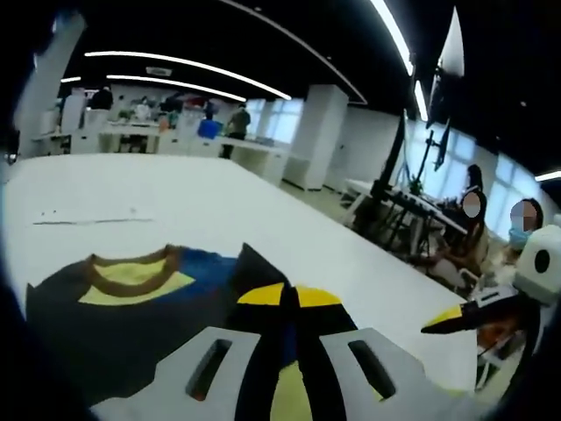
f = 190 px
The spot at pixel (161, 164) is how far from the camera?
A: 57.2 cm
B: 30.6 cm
A: 57.2 cm
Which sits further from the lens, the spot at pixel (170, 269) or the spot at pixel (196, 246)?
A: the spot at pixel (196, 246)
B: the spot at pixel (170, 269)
A: the spot at pixel (196, 246)
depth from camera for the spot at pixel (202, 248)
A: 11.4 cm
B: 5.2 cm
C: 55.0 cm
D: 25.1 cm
D: 25.1 cm
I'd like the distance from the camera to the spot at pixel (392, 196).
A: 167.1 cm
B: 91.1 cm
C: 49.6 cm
C: 49.6 cm
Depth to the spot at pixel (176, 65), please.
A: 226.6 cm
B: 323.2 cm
B: 323.2 cm
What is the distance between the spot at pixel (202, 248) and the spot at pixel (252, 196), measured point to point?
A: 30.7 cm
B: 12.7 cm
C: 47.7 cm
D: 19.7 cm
A: 30.7 cm
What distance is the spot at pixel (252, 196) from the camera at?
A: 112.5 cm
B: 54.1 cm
B: 54.1 cm
